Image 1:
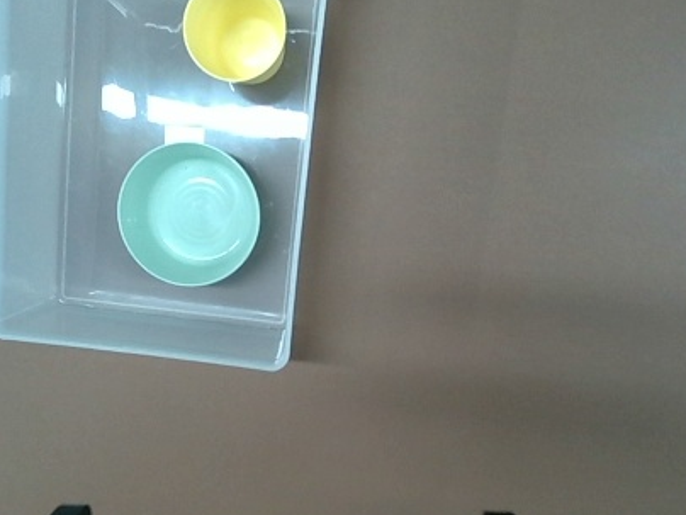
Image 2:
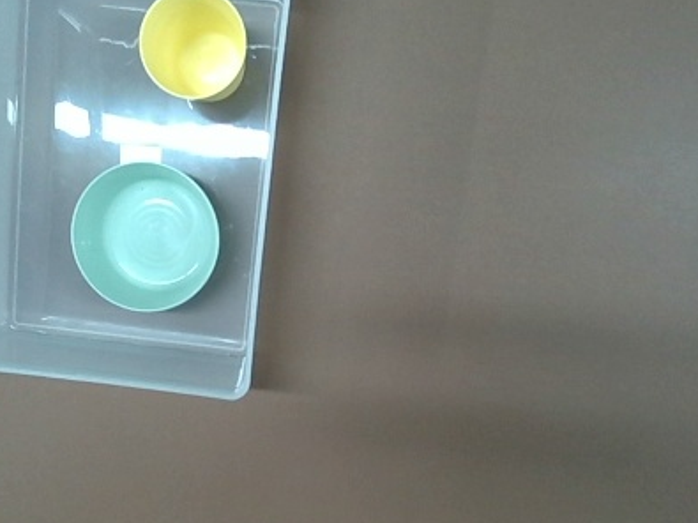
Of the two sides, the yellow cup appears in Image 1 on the left.
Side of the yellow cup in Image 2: left.
